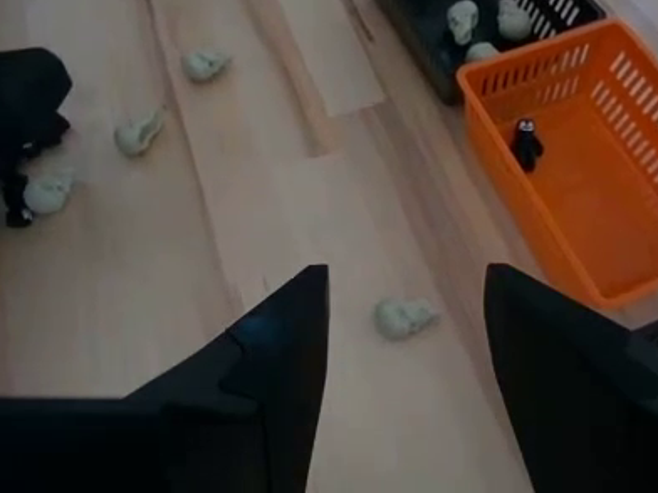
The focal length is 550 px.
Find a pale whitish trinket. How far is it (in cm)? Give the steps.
Position in the image: (405, 317)
Edge pixels: (375, 319), (437, 319)
Span in the image = 437 - 375 = 62 px
Real span ≈ 3.5 cm
Distance from the camera = focal length * real span / span in the image = 550 * 3.5 / 62 = 31.0 cm
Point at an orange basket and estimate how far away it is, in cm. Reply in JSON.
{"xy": [640, 205], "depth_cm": 33.1}
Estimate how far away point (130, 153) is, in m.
0.351
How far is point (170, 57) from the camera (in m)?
0.392
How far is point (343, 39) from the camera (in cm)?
39.9
